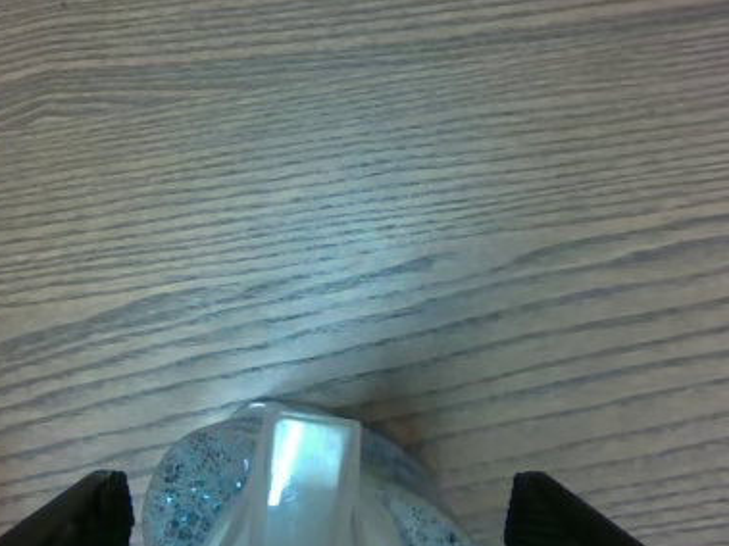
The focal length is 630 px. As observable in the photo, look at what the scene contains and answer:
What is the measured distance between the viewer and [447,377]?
0.793 ft

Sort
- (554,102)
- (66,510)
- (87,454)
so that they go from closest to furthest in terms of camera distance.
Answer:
(66,510) → (87,454) → (554,102)

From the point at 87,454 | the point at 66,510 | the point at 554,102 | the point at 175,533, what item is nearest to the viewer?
the point at 66,510

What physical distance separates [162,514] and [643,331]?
18.7 centimetres

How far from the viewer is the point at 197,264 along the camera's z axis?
0.24 meters

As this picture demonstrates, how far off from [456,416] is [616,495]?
0.212 ft

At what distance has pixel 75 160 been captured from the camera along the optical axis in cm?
25.0

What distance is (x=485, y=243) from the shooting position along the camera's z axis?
0.25 meters

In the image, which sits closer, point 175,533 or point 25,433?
point 175,533

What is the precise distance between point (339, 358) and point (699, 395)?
13.5 centimetres

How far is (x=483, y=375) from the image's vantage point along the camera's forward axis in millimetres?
242

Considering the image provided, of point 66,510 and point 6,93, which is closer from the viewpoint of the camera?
point 66,510

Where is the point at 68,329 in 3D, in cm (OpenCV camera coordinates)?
(-11.9, 2.3, 24.1)

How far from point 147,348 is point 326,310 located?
0.07m

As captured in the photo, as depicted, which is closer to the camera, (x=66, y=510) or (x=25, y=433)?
(x=66, y=510)

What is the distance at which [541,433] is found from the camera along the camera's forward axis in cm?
24.0

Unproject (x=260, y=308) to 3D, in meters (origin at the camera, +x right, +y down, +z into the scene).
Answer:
(-0.041, 0.014, 0.244)

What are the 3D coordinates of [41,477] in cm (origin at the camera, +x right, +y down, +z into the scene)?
(-12.7, 8.1, 23.4)

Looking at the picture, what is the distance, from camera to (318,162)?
0.824 feet

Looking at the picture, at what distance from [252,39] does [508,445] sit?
0.628 feet

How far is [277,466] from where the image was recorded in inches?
3.41

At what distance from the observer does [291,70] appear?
0.26 metres

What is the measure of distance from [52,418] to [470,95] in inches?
8.30
